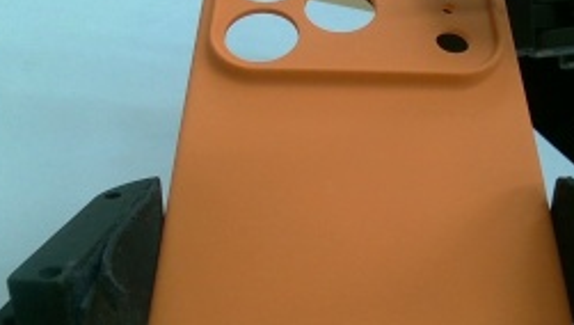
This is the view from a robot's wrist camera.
1. I want to know how far the case located at (357, 271) is from the camera. In m, please. Return JSON.
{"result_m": 0.083}
2. I want to know how far point (152, 170) is from the camera. In m, please. Return JSON.
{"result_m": 0.207}
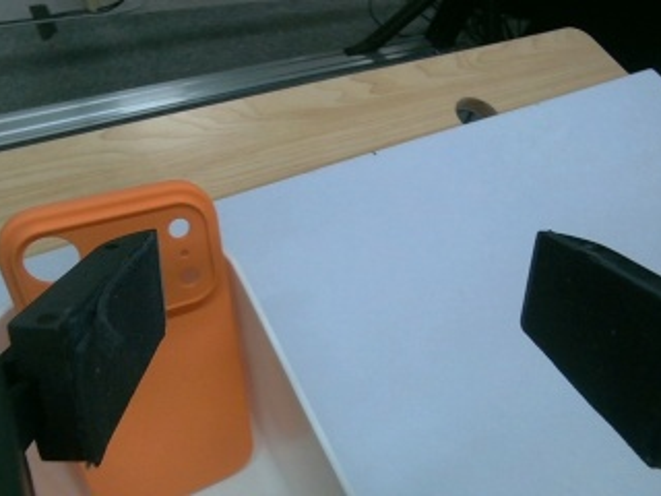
3. I want to know how far point (536, 370) is from the camera. In m, please. Return JSON.
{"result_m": 0.314}
4. I want to know how far the orange phone case located at (172, 352) is from the camera. In m, please. Return JSON.
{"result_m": 0.181}
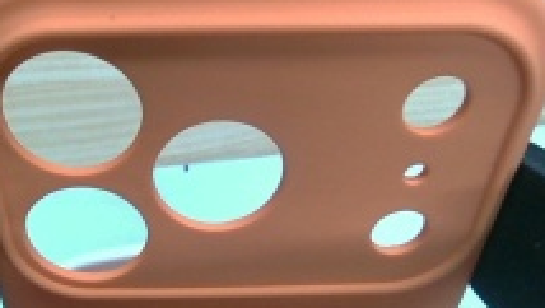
5. I want to know how far point (469, 301) is from the camera. In m, please. Return JSON.
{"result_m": 0.262}
6. I want to know how far point (39, 92) is from the camera. In m, please. Return JSON.
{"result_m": 0.283}
